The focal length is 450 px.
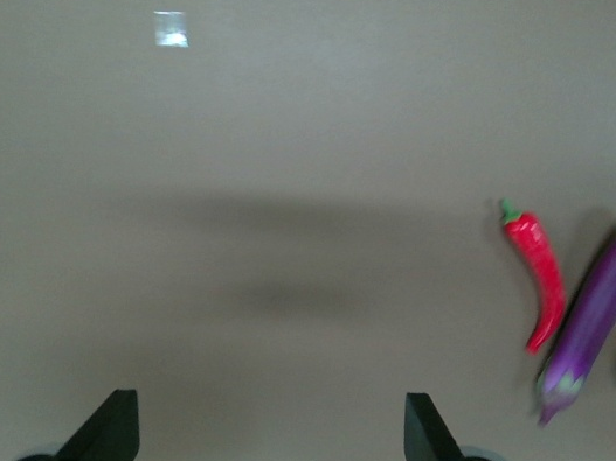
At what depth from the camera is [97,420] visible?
126 millimetres

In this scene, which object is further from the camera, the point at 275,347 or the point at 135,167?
the point at 275,347

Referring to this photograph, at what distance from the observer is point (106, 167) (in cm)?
43.2

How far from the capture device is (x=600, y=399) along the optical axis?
514 mm

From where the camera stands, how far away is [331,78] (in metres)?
0.420

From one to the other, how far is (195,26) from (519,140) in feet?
1.060

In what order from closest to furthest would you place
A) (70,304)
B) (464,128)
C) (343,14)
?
(343,14)
(464,128)
(70,304)

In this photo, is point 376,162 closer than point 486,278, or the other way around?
point 376,162

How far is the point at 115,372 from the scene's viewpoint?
0.484 metres

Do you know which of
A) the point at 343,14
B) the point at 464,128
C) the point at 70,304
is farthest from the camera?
the point at 70,304

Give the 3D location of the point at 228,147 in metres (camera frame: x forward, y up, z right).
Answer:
(0.432, 0.079, -0.076)

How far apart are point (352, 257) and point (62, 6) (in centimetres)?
35.5

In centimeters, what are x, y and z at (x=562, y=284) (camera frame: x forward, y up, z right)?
(47.7, -5.7, 26.8)

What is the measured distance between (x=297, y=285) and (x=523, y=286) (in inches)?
9.33

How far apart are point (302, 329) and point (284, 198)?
5.55 inches

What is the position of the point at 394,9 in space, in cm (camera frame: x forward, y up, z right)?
(40.8, 19.9, 7.8)

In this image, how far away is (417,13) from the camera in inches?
16.11

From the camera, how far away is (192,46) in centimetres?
40.9

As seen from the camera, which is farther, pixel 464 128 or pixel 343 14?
pixel 464 128

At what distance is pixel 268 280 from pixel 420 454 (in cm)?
34.3

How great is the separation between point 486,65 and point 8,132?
0.454 m

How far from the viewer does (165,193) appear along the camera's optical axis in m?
0.440

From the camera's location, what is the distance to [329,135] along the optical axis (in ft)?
1.419
